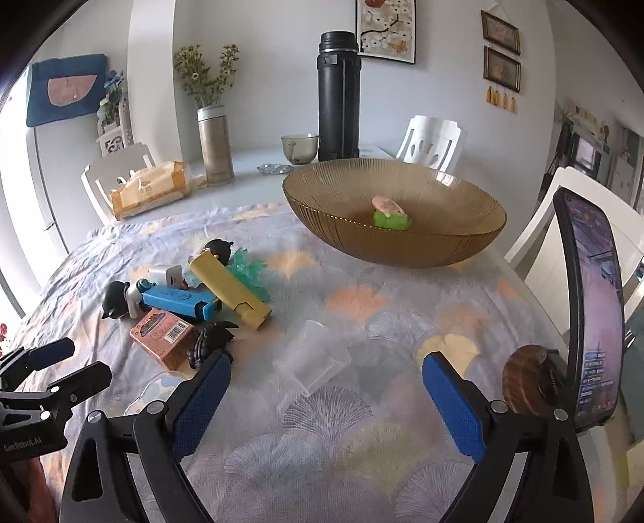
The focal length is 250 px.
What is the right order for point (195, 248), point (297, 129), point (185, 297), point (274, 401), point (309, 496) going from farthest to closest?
point (297, 129), point (195, 248), point (185, 297), point (274, 401), point (309, 496)

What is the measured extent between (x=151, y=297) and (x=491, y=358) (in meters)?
0.29

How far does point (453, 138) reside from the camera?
21.10 inches

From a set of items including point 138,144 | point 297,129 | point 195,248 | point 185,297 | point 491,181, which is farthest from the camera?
point 491,181

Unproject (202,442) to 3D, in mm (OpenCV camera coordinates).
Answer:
(-77, 99, 120)

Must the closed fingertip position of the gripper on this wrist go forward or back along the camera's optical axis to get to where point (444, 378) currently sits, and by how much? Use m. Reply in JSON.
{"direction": "back", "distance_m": 0.043}

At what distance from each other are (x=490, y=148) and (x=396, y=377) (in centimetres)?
132.9

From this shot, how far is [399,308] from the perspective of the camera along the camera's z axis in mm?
209

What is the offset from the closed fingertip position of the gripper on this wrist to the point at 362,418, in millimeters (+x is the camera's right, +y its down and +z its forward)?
(22, 45, 8)

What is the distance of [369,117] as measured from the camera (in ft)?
2.84

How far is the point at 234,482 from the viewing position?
0.10 meters

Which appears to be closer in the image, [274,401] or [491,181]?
[274,401]

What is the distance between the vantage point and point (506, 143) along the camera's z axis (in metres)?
0.87

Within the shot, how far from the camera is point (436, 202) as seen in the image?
328 millimetres

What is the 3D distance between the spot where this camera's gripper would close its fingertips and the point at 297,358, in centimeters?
5.1

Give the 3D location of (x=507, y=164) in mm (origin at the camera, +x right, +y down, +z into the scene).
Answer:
(990, -656, 947)

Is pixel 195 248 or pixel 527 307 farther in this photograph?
pixel 195 248

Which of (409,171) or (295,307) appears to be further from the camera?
(409,171)

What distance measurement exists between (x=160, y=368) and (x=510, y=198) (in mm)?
1627

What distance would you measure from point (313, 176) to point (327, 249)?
0.388ft

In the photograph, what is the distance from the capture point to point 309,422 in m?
0.14

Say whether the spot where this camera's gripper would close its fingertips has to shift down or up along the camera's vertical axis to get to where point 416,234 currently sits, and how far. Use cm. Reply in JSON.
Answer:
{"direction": "up", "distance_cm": 7.3}

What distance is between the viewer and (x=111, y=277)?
0.25 m

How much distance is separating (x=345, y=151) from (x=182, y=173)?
38.8 centimetres

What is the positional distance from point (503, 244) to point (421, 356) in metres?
1.60

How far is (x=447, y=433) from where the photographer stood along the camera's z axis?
0.12 m

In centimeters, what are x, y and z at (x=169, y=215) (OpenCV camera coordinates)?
(-29.5, -13.6, 39.4)
